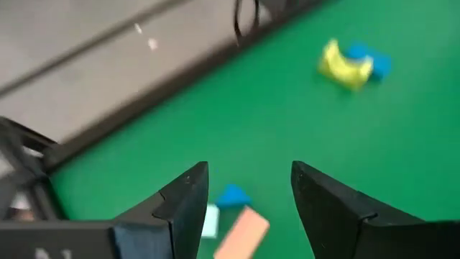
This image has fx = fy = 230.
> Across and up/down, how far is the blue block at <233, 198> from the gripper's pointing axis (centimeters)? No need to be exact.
Left by 1 cm; down by 10 cm.
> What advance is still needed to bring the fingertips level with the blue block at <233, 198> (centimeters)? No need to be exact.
12 cm.
